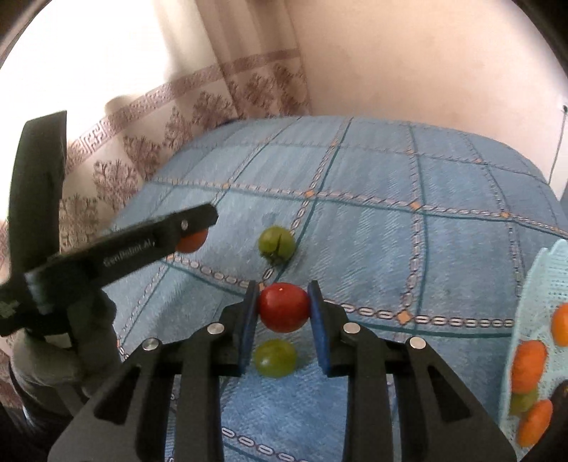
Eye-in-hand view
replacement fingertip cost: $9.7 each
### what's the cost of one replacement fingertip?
$9.7 each

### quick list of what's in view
A black gripper, red, green and orange fruit-like items, a pale bowl, a blue patterned tablecloth and a curtain.

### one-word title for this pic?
Gripping

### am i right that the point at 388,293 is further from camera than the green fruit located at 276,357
yes

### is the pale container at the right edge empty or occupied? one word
Occupied

